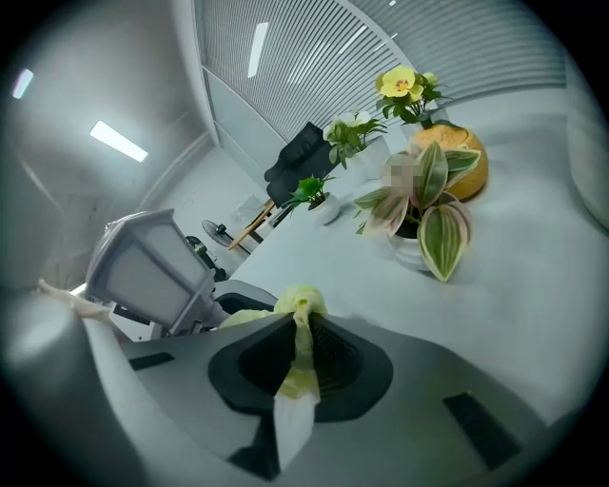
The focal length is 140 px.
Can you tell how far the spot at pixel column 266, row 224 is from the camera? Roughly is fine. 4 feet
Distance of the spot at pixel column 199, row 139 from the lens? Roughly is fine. 7 feet
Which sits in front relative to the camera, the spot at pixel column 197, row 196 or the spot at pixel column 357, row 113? the spot at pixel column 357, row 113
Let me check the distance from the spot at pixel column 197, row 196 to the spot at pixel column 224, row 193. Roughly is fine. 2 feet
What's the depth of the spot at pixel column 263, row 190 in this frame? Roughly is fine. 10 feet
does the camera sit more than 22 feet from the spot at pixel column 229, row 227 no
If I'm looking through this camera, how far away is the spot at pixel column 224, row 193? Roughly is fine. 10 feet
